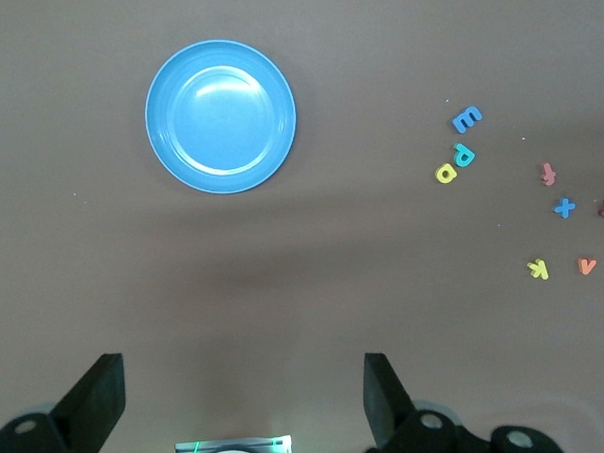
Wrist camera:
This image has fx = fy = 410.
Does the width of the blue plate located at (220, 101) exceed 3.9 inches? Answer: yes
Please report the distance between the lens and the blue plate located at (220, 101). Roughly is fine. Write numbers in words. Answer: twenty-one inches
